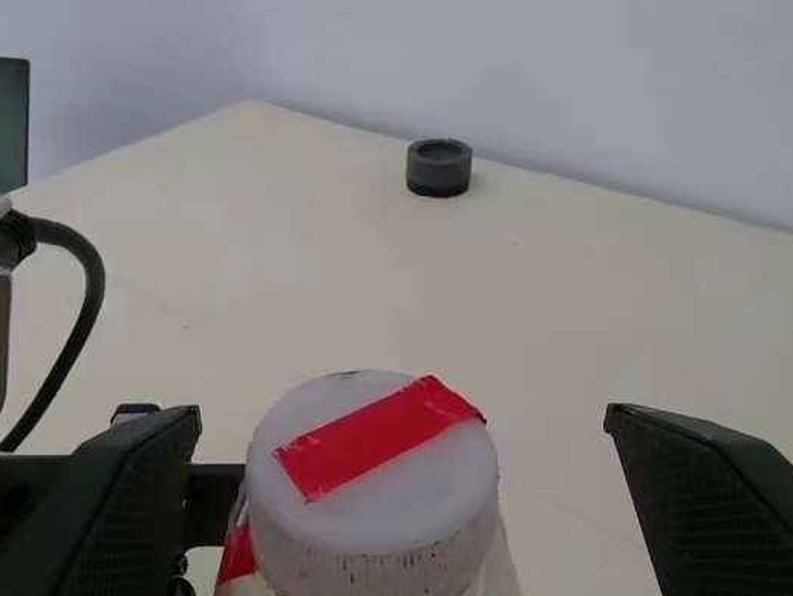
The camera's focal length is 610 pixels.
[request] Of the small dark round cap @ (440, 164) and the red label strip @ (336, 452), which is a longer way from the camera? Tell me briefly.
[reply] My answer is the small dark round cap.
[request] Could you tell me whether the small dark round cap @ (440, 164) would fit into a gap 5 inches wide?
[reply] yes
